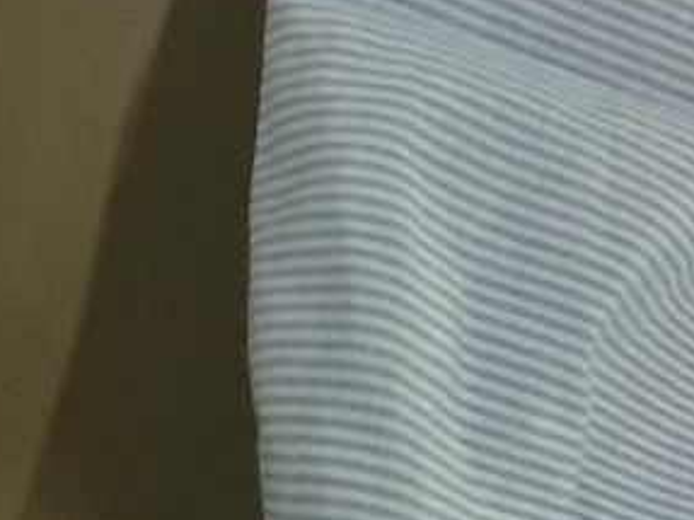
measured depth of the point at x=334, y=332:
0.15 m
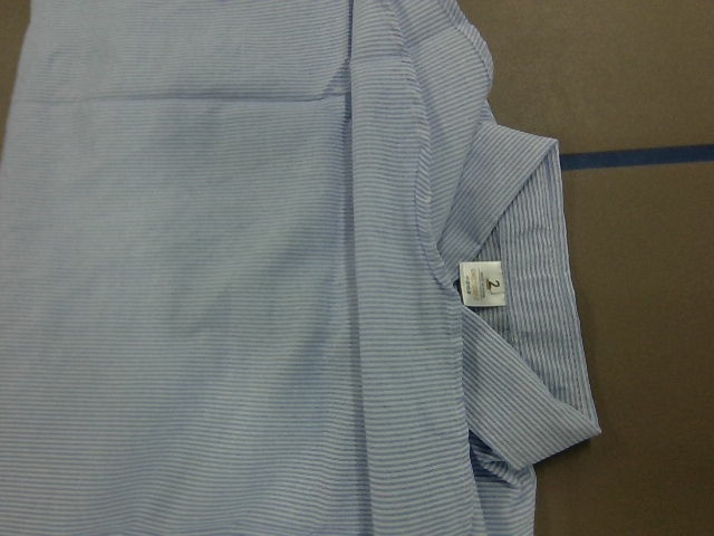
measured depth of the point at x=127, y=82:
0.35 m
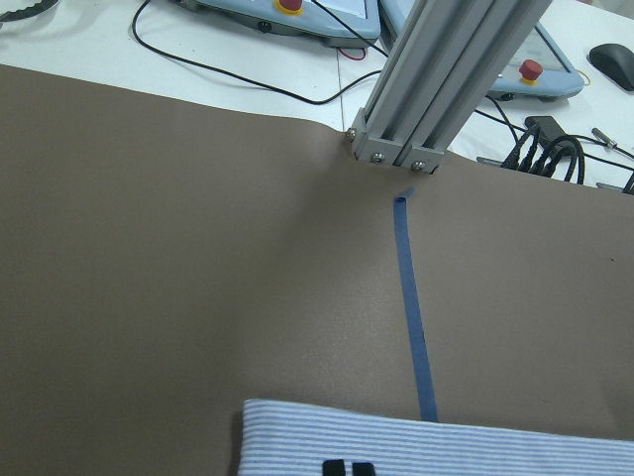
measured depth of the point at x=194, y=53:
0.52 m
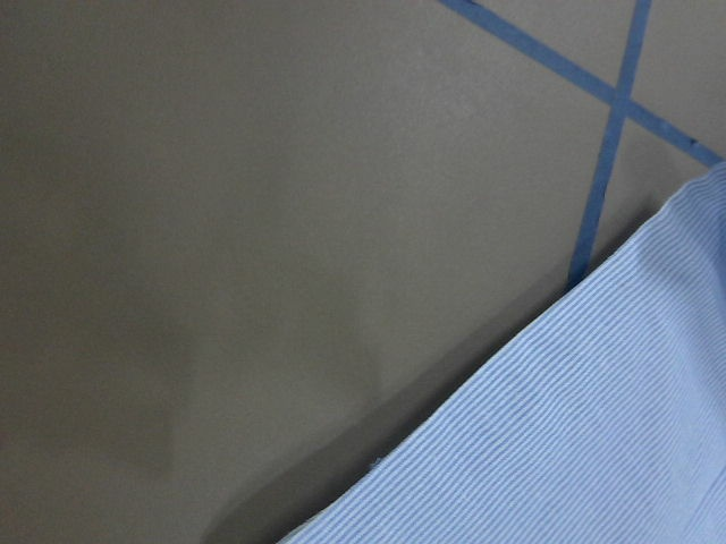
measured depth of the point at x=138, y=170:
0.18 m
